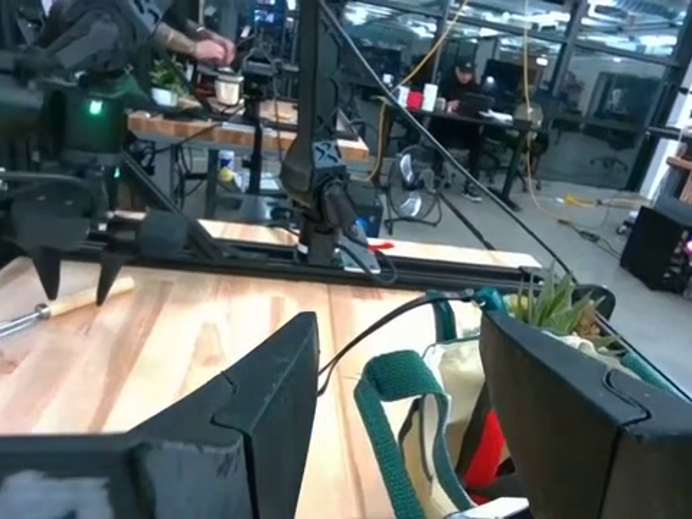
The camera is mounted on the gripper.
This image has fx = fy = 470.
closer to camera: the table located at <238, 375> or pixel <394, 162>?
The table located at <238, 375>
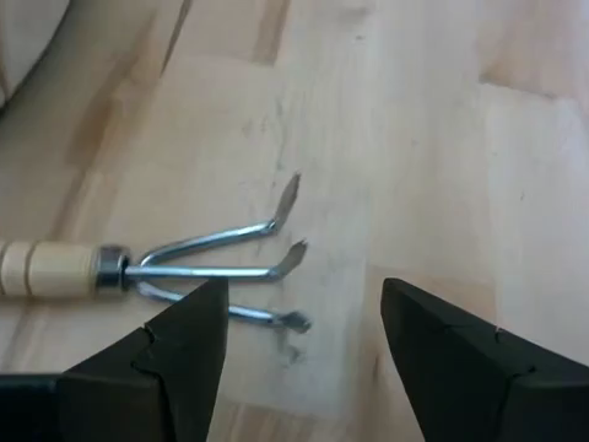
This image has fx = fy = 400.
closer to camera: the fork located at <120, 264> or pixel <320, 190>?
The fork located at <120, 264>
